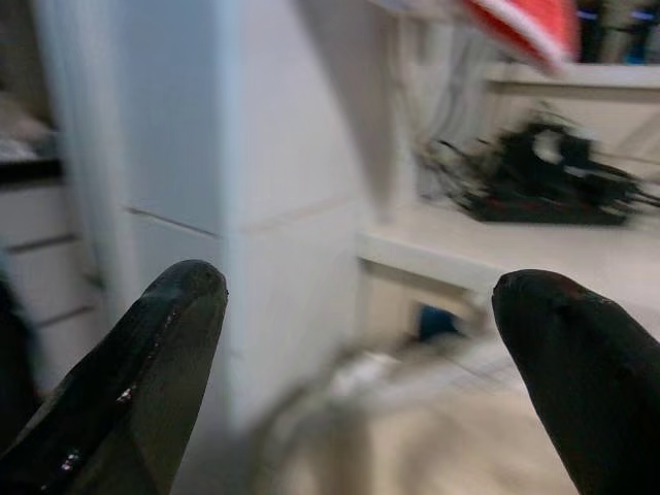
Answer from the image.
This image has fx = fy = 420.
Prompt: What's the depth of the spot at pixel column 401, row 294 in this frame? Use centimeters. Digits only.
Response: 50.5

Prompt: Work out how far the spot at pixel column 173, row 207 is from the camera's viewpoint. Use centimeters. Digits only.
Response: 32.8

Prompt: Distance of the spot at pixel column 611, row 139 from the lens? Use centimeters. Digits only.
Response: 77.3

